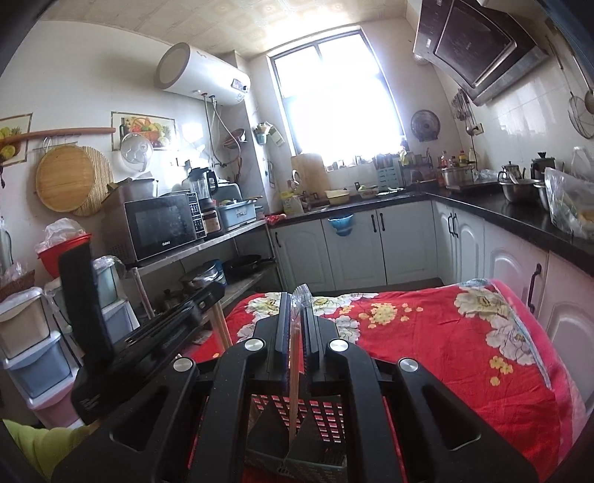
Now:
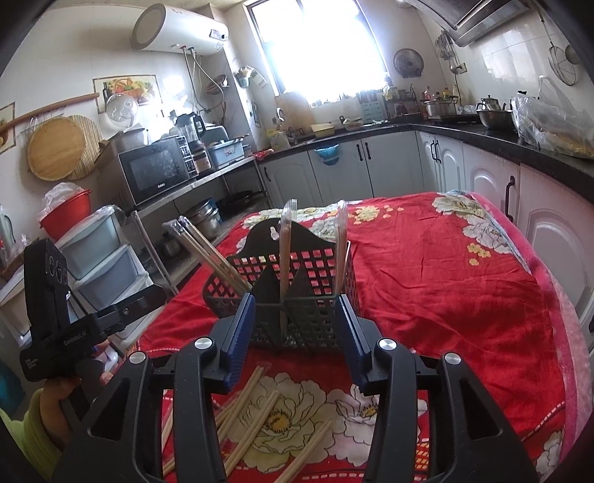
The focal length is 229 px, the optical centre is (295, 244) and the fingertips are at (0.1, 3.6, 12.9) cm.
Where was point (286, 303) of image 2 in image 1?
[289, 463]
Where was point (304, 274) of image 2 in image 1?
[312, 421]
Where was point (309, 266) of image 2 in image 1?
[317, 412]
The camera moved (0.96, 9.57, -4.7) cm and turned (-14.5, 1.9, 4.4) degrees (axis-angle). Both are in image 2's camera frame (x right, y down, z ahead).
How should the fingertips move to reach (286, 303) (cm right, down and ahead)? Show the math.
Match in image 1: (289, 463)
Lens distortion: too large to triangulate
Depth by eye ≈ 22.4 cm
Right of the camera ≈ -0.9 cm
Down from the camera ≈ 6.0 cm
From the fingertips = (right, down, depth) − fingertips = (-0.9, 6.0, 22.4) − (0.1, 3.6, 12.9) = (-1.0, 2.4, 9.5) cm
Between the fingers? no
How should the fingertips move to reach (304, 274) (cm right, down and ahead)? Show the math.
Match in image 1: (312, 421)
Lens distortion: too large to triangulate
Depth by eye ≈ 27.7 cm
Right of the camera = (x − centre x) × depth ÷ focal length = (304 − 295) × 27.7 ÷ 229 = 1.1 cm
Down from the camera = (y − centre y) × depth ÷ focal length = (274 − 244) × 27.7 ÷ 229 = 3.6 cm
From the fingertips = (right, down, depth) − fingertips = (1.1, 3.6, 27.7) − (0.1, 3.6, 12.9) = (1.0, 0.0, 14.8) cm
Between the fingers? no
